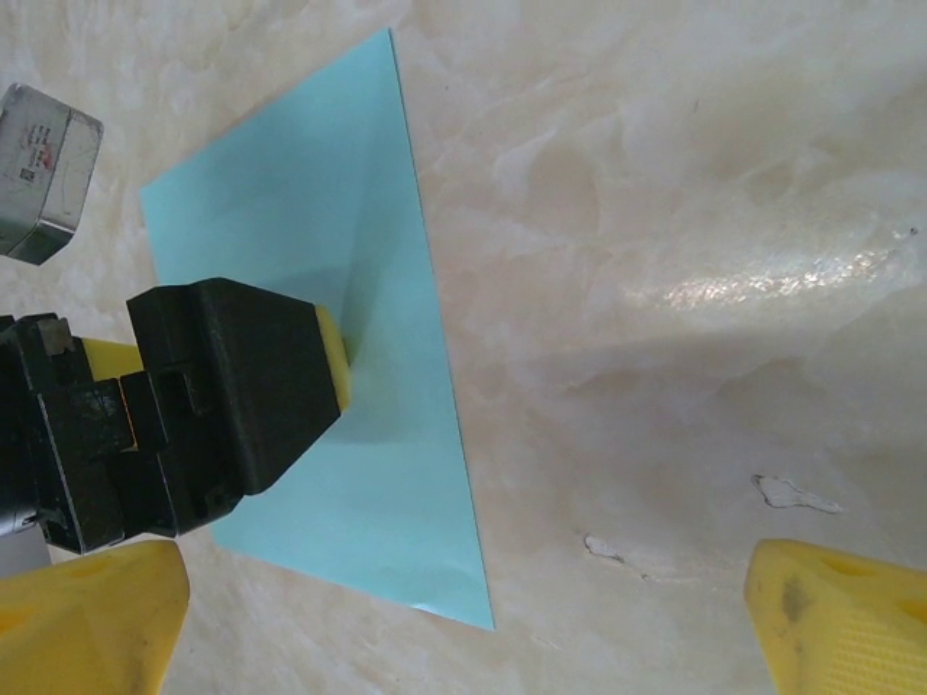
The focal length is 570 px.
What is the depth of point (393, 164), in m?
0.18
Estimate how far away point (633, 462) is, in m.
0.15
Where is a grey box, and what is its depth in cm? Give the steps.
Pixel: (42, 174)
Edges: (51, 97), (51, 254)
Apparent size = 254 - 97 = 157 px
Real size ≈ 4.6 cm
Depth = focal length · real size / apparent size = 570 · 4.6 / 157 = 16.7 cm
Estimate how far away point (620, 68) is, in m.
0.13
